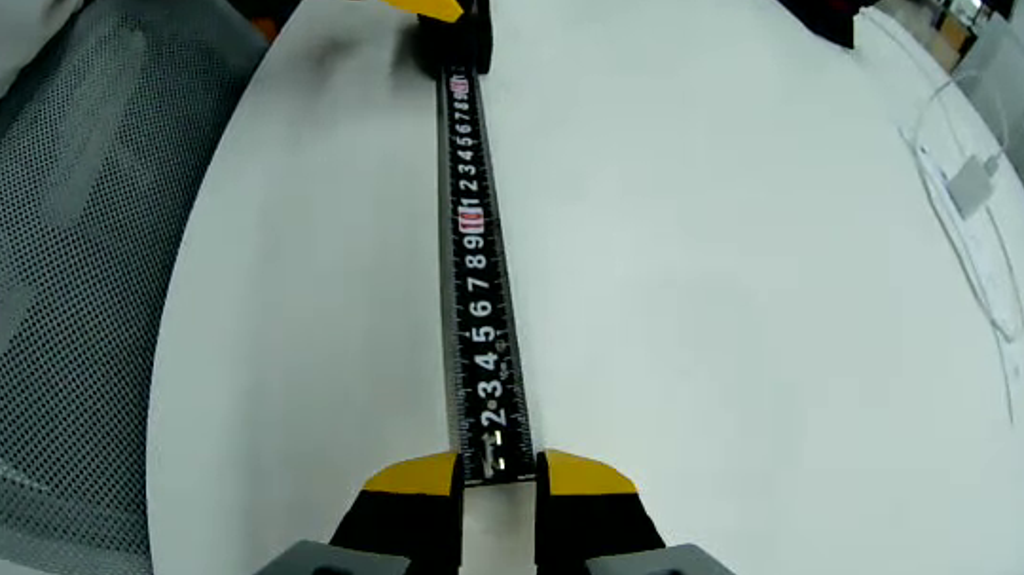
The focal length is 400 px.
Wider than 4 cm? I mean the tape measure seen at (492,435). -> No
